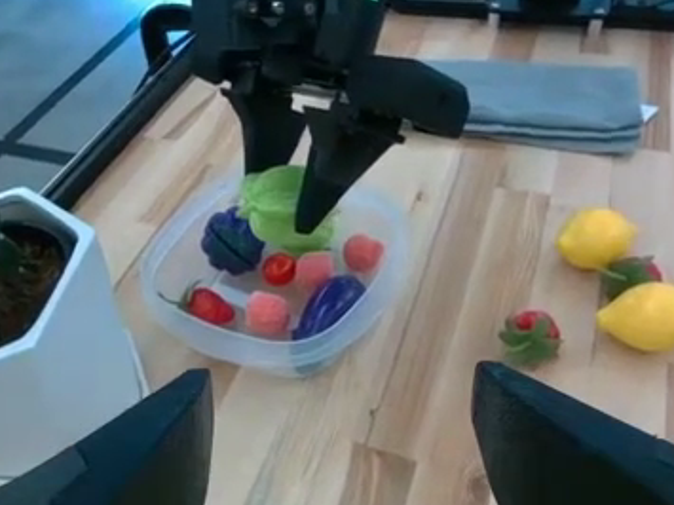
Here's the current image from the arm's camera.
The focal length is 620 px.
Operator: Depth check: which is nearer the camera, the spot at 135,502 or the spot at 667,329?
Robot: Closer: the spot at 135,502
Operator: In this picture, how far from the camera is the spot at 103,103?
Robot: 231 centimeters.
Operator: I'm wondering how far the spot at 103,103 is from the spot at 262,477.
Robot: About 224 centimeters.
Operator: how far away is the spot at 636,69 from the camera in this shot
Robot: Roughly 65 centimeters.
